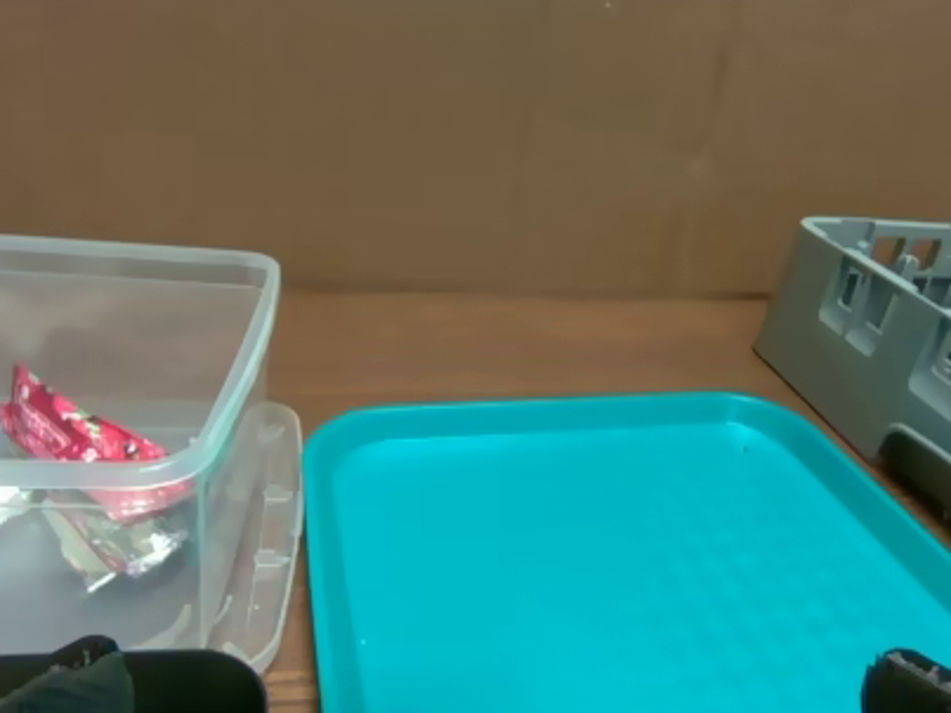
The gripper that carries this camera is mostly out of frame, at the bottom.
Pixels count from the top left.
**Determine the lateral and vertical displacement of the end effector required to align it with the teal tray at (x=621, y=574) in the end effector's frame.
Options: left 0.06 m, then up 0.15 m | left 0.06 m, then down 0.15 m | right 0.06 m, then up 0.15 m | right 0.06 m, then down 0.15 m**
right 0.06 m, then down 0.15 m

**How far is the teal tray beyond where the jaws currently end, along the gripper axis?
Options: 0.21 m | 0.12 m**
0.21 m

